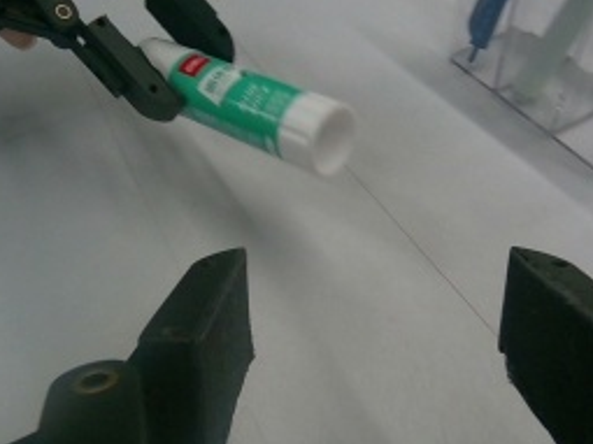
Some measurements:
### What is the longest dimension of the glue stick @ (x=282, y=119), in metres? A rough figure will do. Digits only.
0.07

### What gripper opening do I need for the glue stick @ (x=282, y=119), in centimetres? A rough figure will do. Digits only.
2

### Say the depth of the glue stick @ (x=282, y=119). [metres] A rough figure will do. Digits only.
0.17

